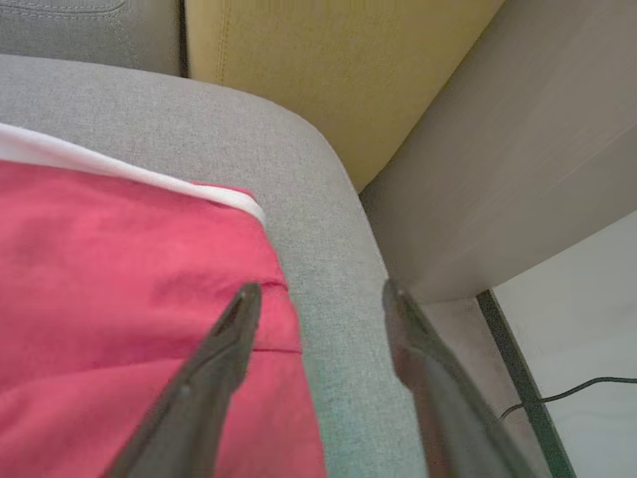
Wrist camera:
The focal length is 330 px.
How far is it from the grey cushion at (316, 220) over to the spot at pixel (225, 352)?
16 cm
Check which of the grey cushion at (316, 220) and the spot at pixel (565, 115) is farther from the camera.
The spot at pixel (565, 115)
Does the camera see the spot at pixel (225, 352) from a shorter distance than the spot at pixel (42, 110)?
Yes
Need the farther of the spot at pixel (315, 217) and the spot at pixel (191, 67) from the camera.
The spot at pixel (191, 67)
